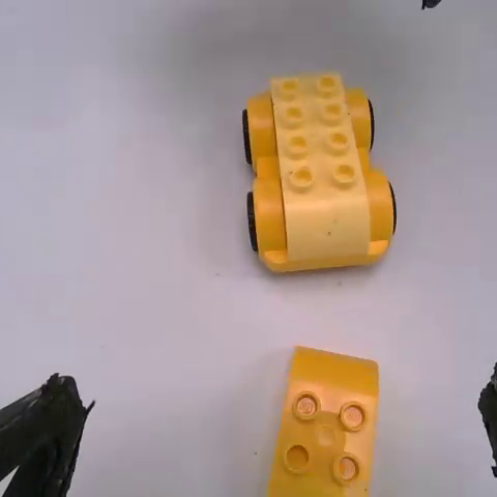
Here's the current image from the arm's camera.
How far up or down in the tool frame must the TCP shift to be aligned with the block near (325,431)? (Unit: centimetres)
4.1 down

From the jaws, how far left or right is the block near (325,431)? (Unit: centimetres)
1.7 to the right

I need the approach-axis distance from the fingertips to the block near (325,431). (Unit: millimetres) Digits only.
25

